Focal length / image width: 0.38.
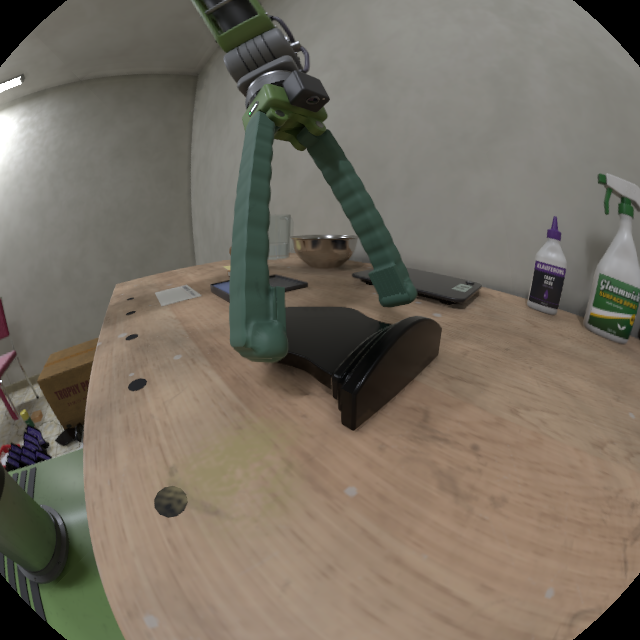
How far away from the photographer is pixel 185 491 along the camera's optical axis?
0.087 metres

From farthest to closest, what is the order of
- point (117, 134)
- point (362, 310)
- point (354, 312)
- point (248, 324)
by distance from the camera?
point (117, 134) > point (362, 310) > point (354, 312) > point (248, 324)

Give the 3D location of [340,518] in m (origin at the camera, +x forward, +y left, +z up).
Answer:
(0.082, -0.009, -0.086)

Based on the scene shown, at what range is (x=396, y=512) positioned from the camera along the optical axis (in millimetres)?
82

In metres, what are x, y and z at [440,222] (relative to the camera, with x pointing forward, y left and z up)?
(0.507, -0.288, 0.233)

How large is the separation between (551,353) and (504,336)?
0.066 meters

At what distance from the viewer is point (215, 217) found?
1.498 metres

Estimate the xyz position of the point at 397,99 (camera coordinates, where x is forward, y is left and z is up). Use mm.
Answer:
(449, -208, 593)

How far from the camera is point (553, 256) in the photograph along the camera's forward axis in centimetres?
27.3

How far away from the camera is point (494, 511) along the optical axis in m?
0.069

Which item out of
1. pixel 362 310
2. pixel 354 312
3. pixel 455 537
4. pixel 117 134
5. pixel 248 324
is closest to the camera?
pixel 455 537

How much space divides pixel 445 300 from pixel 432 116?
18.97 inches

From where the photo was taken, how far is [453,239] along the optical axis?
1.628ft

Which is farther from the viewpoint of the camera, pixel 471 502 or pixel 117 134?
pixel 117 134

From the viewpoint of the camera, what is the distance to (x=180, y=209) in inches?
72.84

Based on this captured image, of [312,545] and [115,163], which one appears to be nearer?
[312,545]

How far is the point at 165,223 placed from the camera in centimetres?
179.7

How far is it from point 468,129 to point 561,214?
276 millimetres

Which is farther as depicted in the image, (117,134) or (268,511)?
(117,134)

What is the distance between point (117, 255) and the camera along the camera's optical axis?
156.8 centimetres

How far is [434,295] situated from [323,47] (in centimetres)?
100.0

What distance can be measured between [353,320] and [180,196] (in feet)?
7.671

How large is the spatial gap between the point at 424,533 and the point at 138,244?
2419 millimetres
